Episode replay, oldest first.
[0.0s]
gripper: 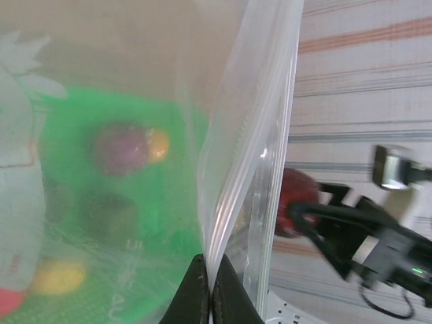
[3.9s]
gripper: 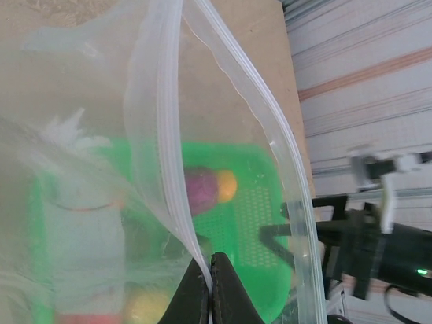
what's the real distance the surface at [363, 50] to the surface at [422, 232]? The distance separating the surface at [363, 50] and the surface at [422, 232] is roughly 0.613 meters.
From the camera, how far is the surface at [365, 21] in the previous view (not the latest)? The camera's distance to the surface at [365, 21] in the previous view (not the latest) comes out to 0.695 meters.
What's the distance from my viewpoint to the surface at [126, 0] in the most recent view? The depth of the surface at [126, 0] in the most recent view is 0.467 meters.
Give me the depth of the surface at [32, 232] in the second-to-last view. The distance from the camera to the surface at [32, 232] in the second-to-last view is 0.327 meters.
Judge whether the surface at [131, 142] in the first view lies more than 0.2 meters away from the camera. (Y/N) Y.
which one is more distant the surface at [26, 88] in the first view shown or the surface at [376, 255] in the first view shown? Between the surface at [26, 88] in the first view shown and the surface at [376, 255] in the first view shown, the object deeper in the scene is the surface at [26, 88] in the first view shown.
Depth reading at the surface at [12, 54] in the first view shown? From where the picture was taken, the surface at [12, 54] in the first view shown is about 0.324 meters away.
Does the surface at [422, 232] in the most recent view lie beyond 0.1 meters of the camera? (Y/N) Y.
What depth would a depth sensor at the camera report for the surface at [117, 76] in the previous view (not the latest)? The z-distance from the camera to the surface at [117, 76] in the previous view (not the latest) is 0.447 meters.
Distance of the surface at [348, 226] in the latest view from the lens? Seen from the camera, the surface at [348, 226] in the latest view lies at a depth of 0.270 meters.
